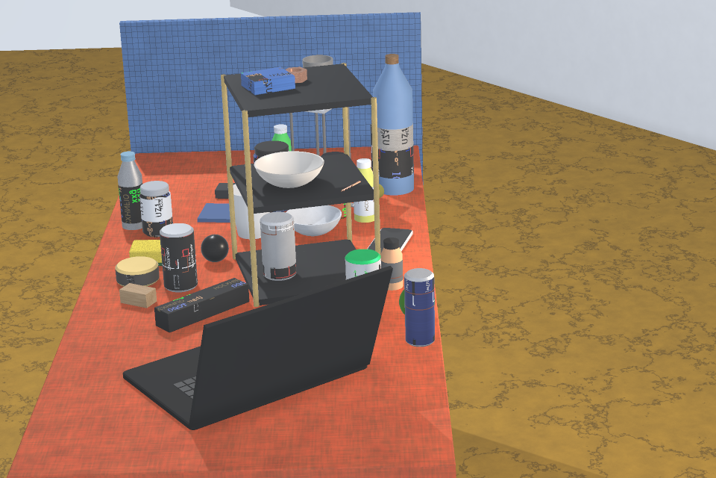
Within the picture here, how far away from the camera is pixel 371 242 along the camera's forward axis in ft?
10.472

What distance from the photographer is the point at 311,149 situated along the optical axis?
3.771 metres

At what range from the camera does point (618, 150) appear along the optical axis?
601.8 centimetres

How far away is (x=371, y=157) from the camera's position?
3.588 m

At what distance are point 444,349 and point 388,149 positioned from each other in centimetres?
118.2

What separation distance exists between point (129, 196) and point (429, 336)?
0.857 m

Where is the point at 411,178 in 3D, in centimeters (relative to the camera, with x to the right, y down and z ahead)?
(12.0, -13.7, 346.7)

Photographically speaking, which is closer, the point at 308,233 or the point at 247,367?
the point at 247,367

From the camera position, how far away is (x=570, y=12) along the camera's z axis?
6.395 meters

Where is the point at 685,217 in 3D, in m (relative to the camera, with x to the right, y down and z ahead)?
(1.139, -0.074, 5.351)

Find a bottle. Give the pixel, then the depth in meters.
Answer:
(394,128), 3.401 meters

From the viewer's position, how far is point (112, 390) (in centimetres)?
263.6

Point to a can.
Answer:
(419, 307)

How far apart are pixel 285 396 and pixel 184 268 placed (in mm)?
495

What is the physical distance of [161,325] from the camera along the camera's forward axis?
2.850 meters

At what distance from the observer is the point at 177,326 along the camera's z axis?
2.846 metres

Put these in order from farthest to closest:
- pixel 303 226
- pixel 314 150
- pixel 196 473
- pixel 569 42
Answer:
1. pixel 569 42
2. pixel 314 150
3. pixel 303 226
4. pixel 196 473

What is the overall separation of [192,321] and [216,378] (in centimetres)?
43.3

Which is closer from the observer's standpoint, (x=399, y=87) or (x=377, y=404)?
(x=377, y=404)
